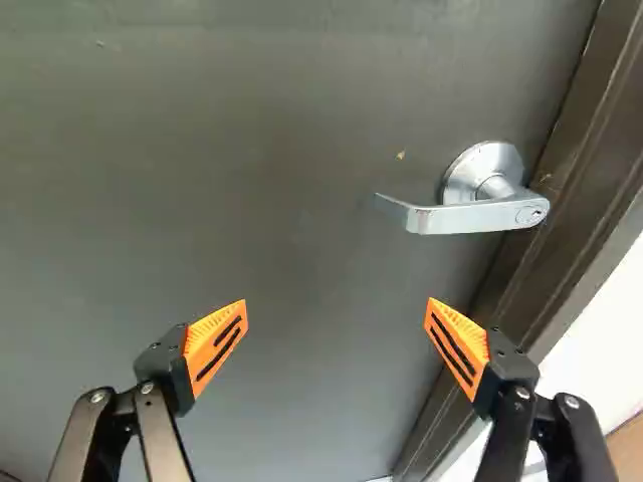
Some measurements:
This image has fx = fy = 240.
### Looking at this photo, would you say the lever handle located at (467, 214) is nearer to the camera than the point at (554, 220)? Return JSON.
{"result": true}

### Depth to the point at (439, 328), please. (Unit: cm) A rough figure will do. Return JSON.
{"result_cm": 16}

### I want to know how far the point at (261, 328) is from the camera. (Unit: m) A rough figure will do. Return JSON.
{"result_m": 0.32}

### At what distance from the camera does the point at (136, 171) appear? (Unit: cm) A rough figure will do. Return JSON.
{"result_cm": 20}

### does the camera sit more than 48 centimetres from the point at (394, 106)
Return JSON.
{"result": false}

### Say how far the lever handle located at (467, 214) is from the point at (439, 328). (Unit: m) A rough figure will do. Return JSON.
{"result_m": 0.09}

